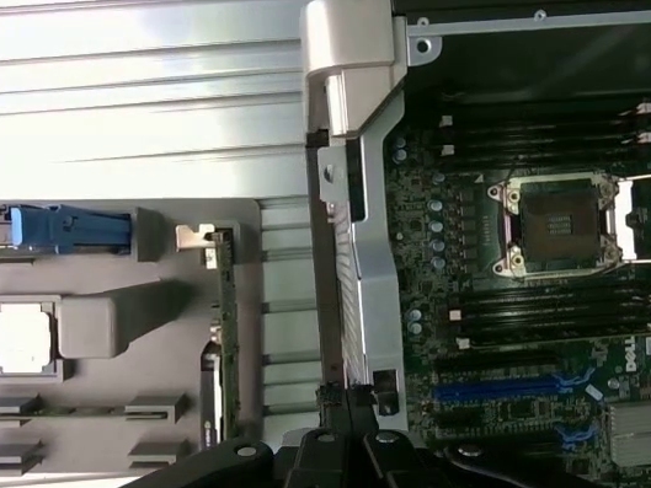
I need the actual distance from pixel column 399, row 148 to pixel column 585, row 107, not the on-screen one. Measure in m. Around 0.139 m, point to point.
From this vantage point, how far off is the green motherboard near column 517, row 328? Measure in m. It's 0.354 m away.
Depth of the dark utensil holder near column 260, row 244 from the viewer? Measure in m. I can't answer that: there isn't a dark utensil holder in the photo.
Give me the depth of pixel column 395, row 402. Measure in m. It's roughly 0.203 m from the lens.
